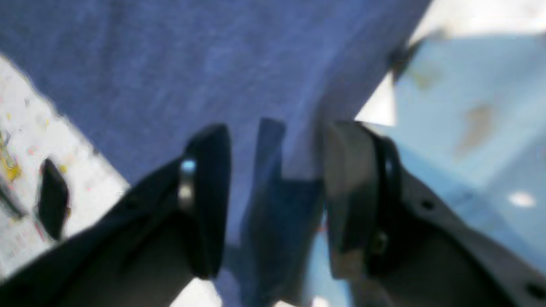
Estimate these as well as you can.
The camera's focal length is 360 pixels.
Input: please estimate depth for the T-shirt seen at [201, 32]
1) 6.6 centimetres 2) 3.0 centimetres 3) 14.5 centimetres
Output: 3) 14.5 centimetres
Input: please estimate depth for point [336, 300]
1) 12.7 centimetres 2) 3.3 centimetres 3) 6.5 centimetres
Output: 1) 12.7 centimetres
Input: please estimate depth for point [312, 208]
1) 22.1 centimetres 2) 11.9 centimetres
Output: 2) 11.9 centimetres
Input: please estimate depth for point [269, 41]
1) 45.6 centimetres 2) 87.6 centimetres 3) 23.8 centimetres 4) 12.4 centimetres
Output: 4) 12.4 centimetres
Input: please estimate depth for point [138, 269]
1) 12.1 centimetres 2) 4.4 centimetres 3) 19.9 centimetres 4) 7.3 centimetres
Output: 4) 7.3 centimetres
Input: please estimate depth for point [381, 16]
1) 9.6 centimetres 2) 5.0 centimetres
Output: 1) 9.6 centimetres
